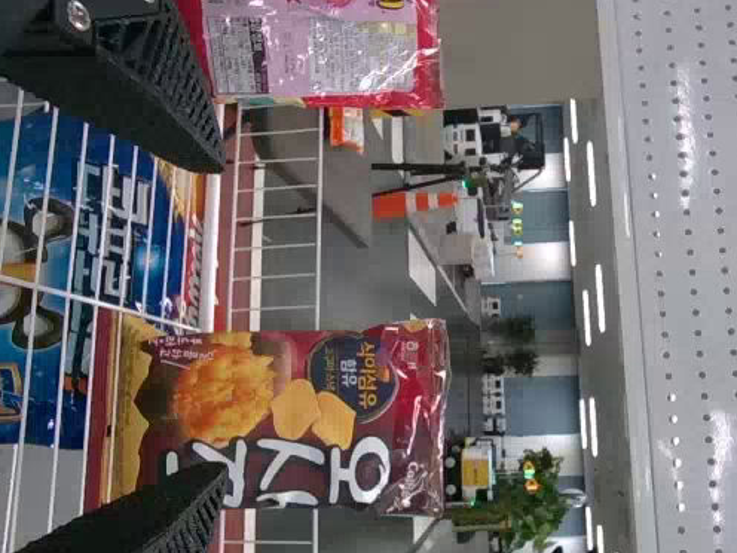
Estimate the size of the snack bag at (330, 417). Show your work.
True size ≈ 21.3 cm
Edges: (143, 417), (443, 417)
Size in the image = 443 - 143 = 300 px
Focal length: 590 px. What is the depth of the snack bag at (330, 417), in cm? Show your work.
Depth = focal length · true size / size in the image = 590 · 21.3 / 300 = 41.9 cm
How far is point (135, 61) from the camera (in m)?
0.113
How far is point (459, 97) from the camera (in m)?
2.370
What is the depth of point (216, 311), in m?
0.503
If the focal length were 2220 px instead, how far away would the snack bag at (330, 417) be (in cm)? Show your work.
Depth = focal length · true size / size in the image = 2220 · 21.3 / 300 = 157.6 cm
